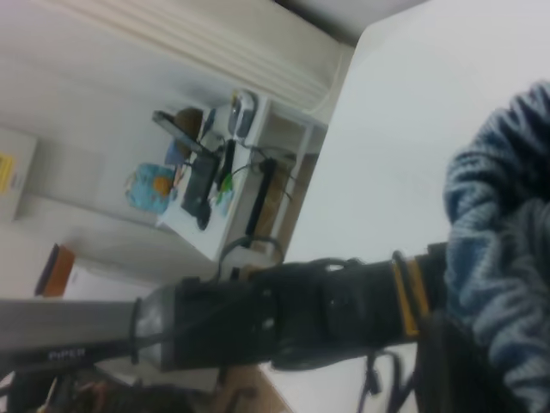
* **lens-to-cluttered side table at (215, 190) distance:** 1.8m
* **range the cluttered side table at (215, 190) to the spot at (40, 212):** 1.2m
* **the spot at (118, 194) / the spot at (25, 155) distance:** 0.5m
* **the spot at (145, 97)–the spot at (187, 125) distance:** 0.3m
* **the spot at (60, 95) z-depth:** 2.5m
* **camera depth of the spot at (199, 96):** 2.4m
